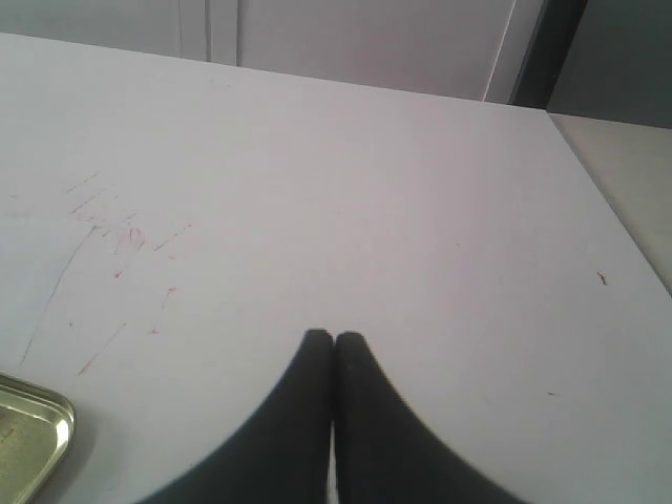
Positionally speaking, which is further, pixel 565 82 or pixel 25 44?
pixel 565 82

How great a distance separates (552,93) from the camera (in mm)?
882

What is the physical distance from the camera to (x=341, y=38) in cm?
88.4

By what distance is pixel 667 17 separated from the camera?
0.666m

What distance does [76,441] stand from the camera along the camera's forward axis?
255mm

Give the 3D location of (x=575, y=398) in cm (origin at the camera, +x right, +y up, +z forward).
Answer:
(14.0, -9.8, 30.4)

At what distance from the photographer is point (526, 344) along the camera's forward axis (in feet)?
1.091

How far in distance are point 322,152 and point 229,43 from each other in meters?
0.509

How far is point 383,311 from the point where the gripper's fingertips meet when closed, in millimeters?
226

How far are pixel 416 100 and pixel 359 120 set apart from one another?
9.7cm

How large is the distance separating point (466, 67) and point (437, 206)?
53.5cm

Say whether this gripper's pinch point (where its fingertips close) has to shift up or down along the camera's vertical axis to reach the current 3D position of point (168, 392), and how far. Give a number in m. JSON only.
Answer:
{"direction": "down", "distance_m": 0.055}

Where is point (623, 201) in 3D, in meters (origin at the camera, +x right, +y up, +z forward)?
(0.271, 0.028, 0.491)

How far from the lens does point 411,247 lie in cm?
39.9

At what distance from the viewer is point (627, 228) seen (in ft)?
1.492

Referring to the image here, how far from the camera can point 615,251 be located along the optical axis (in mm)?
420

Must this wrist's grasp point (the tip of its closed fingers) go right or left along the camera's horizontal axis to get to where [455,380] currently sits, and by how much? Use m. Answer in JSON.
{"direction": "right", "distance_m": 0.071}

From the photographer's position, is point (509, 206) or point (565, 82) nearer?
point (509, 206)

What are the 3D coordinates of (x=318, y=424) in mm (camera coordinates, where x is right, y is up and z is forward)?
(-2, -29, 77)

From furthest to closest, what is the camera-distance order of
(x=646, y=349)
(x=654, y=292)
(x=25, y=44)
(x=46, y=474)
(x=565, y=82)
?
(x=565, y=82)
(x=25, y=44)
(x=654, y=292)
(x=646, y=349)
(x=46, y=474)

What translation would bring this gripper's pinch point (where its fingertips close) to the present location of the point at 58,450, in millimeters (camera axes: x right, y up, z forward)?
(-129, -71, 125)

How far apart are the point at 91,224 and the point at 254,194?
0.124 m

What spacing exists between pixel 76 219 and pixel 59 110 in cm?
18.3

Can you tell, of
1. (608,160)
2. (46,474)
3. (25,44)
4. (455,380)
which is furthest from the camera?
(25,44)

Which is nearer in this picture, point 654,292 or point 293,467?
point 293,467

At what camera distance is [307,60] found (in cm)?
91.3

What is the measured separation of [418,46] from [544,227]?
1.777 ft
